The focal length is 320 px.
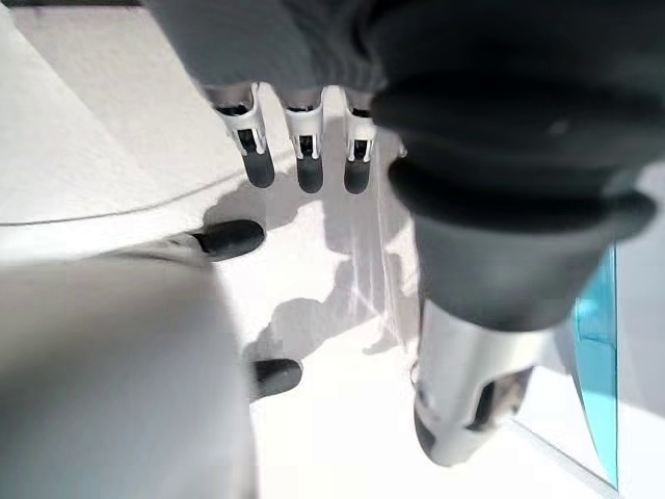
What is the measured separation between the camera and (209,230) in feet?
1.819

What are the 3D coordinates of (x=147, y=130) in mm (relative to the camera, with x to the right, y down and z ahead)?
(-298, -239, 530)

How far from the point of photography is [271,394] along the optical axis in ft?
1.959

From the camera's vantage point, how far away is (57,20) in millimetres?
481

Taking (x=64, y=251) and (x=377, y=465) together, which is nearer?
(x=64, y=251)

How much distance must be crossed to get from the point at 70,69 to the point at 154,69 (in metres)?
0.118

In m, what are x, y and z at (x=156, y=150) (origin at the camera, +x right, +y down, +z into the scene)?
(-0.286, -0.209, 0.536)

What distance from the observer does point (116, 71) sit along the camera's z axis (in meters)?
0.512

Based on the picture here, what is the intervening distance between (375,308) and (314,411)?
25.3cm

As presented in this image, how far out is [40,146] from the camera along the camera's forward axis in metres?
0.480

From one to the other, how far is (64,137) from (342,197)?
461 millimetres

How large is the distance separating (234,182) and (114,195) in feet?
0.621

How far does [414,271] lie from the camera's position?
699 mm

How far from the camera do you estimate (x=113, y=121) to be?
20.19 inches

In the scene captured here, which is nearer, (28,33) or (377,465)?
(28,33)

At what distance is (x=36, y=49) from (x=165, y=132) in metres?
0.199

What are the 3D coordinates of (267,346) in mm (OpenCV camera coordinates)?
(-119, 142, 628)

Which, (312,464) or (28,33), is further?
(312,464)

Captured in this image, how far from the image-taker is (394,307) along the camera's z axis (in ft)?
2.286

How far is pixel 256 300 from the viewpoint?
24.15 inches

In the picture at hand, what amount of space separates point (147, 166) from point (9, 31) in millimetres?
251
